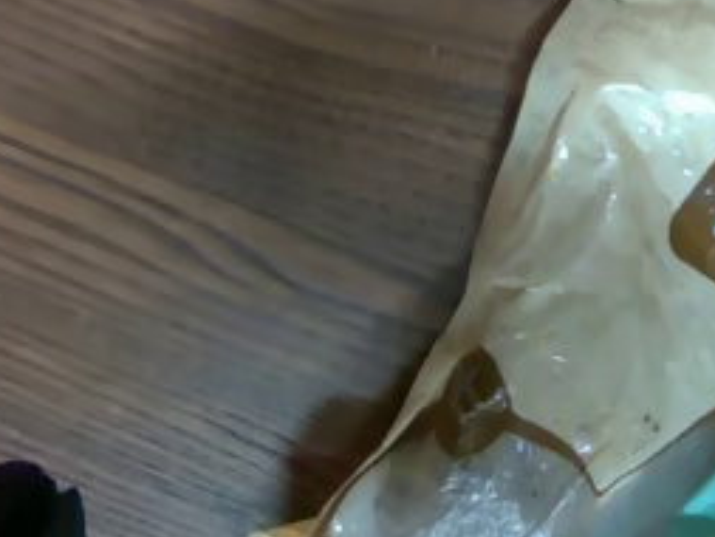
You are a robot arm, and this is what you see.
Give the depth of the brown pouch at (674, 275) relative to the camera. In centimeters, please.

17.9 centimeters.

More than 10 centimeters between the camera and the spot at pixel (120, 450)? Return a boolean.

True

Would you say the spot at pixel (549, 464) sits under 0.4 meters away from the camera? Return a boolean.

True

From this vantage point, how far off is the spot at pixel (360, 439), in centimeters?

Around 23.1 centimeters.

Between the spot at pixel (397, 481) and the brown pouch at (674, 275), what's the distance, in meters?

Around 0.071 meters, point to point.

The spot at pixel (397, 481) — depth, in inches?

7.7 inches from the camera.

